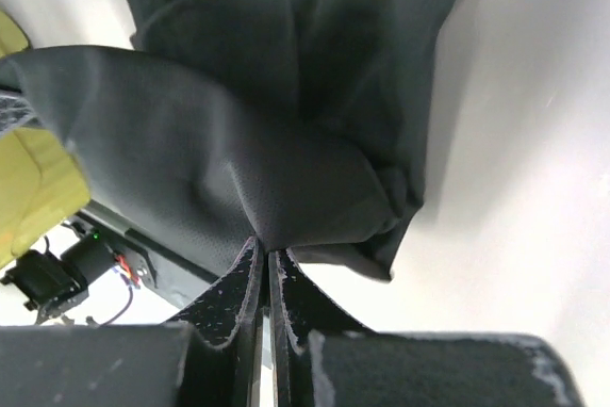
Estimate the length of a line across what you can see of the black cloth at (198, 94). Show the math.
Real span: about 20.9 cm
Edges: (21, 89), (430, 102)
Apparent span = sqrt((430 - 21)^2 + (102 - 89)^2) = 409 px
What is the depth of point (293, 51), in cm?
23.2
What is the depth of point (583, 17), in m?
0.154
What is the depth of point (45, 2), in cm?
36.4
